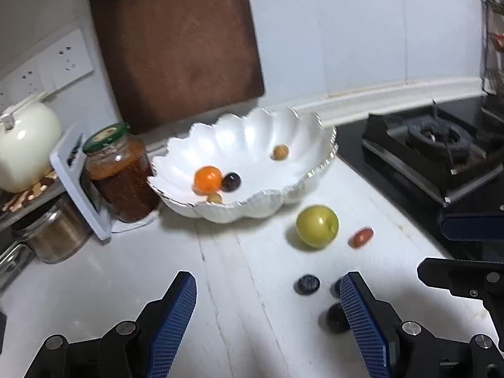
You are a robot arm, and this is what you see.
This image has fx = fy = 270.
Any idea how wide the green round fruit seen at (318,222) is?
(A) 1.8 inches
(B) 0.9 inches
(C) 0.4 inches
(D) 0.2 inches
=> A
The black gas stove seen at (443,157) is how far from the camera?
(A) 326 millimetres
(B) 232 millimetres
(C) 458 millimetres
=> A
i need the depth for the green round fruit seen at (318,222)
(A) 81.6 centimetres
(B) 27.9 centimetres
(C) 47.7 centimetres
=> B
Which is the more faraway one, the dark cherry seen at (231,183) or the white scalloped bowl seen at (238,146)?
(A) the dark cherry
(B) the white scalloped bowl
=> B
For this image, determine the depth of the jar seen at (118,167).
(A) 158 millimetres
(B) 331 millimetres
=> B
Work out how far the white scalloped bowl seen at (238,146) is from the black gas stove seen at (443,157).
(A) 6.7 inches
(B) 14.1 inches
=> B
